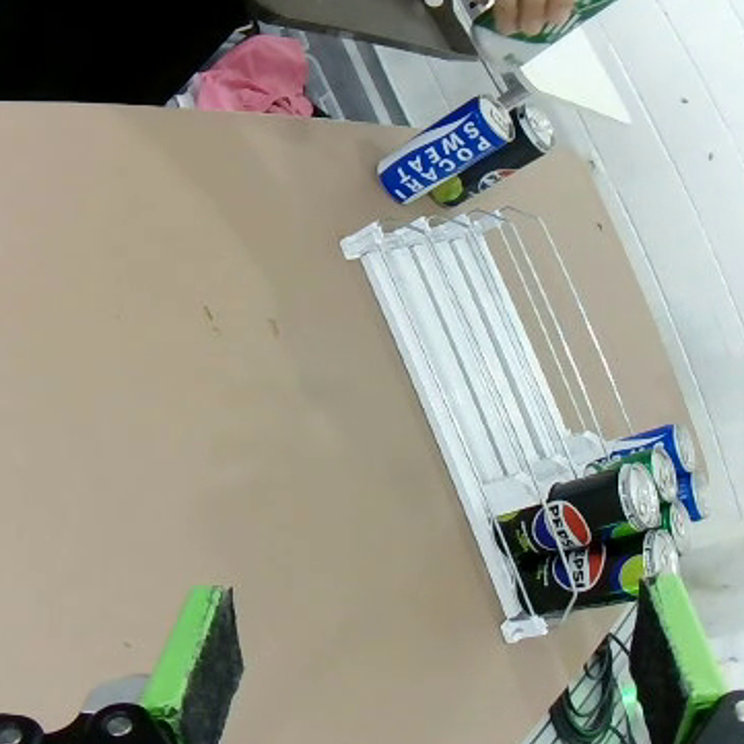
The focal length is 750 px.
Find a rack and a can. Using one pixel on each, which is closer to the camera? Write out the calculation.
Rack: pixel (483, 308), depth ≈ 74.5 cm
Can: pixel (475, 130), depth ≈ 63.8 cm
Depths: 63.8 < 74.5
Closer to the camera: can
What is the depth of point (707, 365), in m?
1.93
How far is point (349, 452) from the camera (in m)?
0.56
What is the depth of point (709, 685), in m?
0.10
